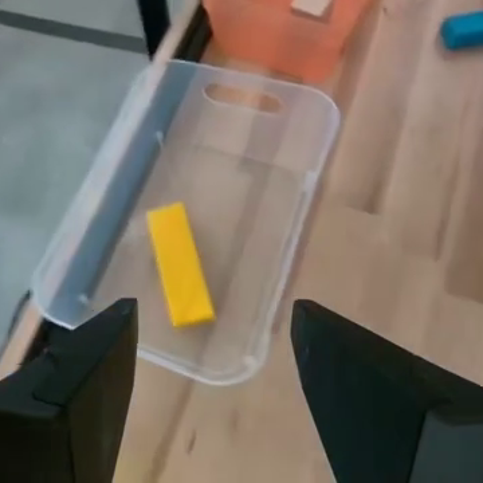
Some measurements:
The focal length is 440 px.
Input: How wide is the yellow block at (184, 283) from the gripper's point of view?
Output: 2.9 cm
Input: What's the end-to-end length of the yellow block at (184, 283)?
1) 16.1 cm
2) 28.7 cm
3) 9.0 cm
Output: 3
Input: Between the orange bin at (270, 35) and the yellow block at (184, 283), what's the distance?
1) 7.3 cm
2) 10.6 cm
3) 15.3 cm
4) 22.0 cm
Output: 4
